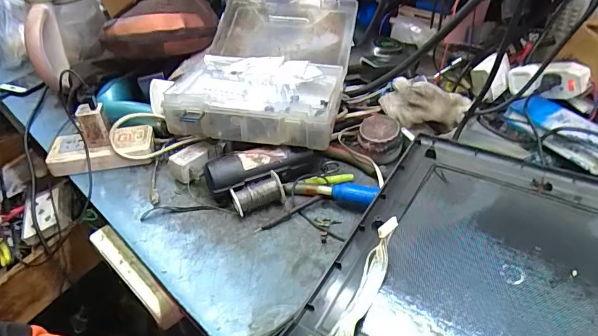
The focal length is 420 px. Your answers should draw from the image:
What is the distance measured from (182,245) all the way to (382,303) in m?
0.262

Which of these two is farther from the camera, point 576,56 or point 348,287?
point 576,56

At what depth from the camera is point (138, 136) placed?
66.0cm

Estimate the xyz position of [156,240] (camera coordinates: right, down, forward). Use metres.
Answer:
(-0.178, 0.090, 0.530)

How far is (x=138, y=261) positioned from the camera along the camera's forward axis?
53.8 cm

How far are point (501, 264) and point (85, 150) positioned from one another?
568 mm

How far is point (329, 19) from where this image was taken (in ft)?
2.462

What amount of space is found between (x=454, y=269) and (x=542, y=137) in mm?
303

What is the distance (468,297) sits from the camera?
1.246 ft

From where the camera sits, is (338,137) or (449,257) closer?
(449,257)

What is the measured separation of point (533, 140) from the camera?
1.989 ft

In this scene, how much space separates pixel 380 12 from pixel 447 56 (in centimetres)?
15.6

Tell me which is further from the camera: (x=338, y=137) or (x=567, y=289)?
(x=338, y=137)

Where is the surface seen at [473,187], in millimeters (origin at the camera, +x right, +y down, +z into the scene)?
(195, 21, 472)

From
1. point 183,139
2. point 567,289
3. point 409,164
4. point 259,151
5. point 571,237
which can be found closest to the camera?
point 567,289

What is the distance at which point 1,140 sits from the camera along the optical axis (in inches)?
35.52

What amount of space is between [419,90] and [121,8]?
23.63 inches

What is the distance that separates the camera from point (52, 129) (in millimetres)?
764

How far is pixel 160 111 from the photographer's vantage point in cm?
65.1

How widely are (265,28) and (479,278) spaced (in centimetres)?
52.8

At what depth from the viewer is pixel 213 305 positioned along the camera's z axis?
44.7 centimetres

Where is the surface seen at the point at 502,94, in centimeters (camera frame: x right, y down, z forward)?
(33.4, -12.1, 69.4)

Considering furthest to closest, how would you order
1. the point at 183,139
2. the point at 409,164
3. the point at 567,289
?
the point at 183,139
the point at 409,164
the point at 567,289
